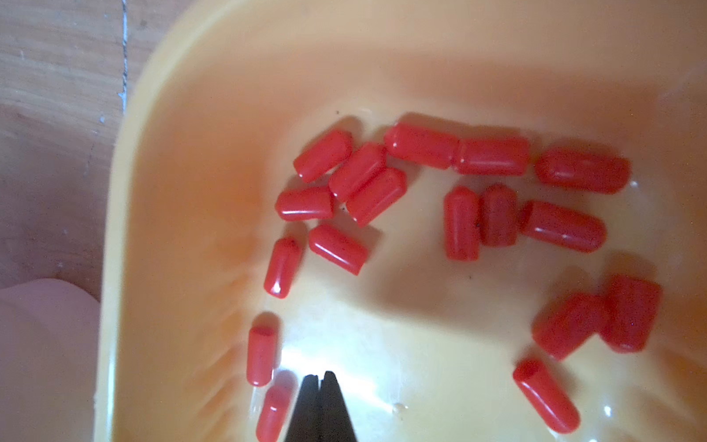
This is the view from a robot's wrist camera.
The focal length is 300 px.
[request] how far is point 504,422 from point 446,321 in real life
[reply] 4.3 cm
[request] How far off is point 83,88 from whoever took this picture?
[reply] 12.9 cm
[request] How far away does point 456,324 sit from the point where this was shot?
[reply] 12.0 cm
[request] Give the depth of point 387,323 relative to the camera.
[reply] 12.4 cm
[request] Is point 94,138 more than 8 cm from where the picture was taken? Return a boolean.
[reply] true
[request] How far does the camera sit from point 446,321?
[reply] 12.1 cm
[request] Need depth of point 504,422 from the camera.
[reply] 12.3 cm
